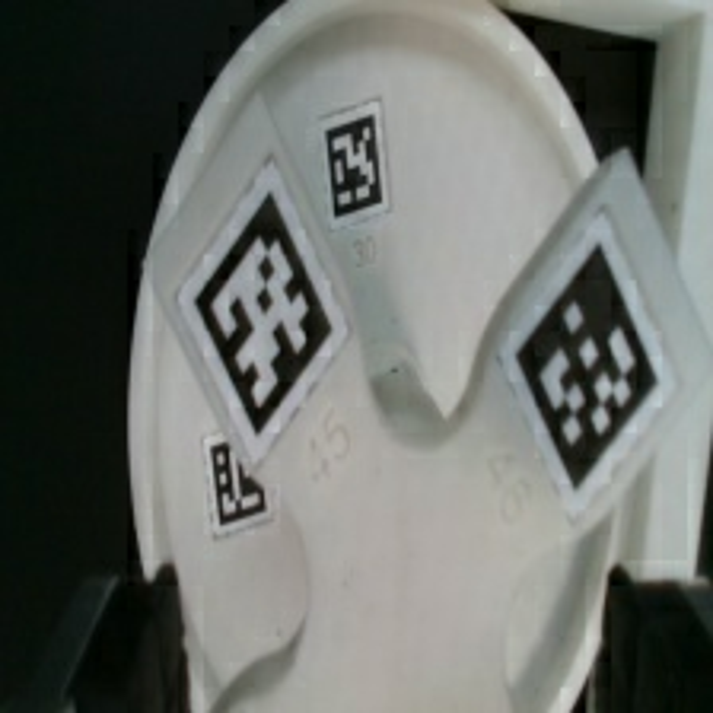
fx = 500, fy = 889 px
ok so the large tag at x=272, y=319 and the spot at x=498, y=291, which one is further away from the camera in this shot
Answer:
That would be the spot at x=498, y=291.
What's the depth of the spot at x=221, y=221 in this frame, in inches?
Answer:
Roughly 3.9 in.
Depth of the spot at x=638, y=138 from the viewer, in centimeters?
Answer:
Roughly 21.0 cm.
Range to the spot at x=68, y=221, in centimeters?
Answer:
Roughly 21.3 cm from the viewpoint.
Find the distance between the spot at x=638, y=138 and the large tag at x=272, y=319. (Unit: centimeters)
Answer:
17.9 cm
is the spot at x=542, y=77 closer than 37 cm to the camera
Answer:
Yes
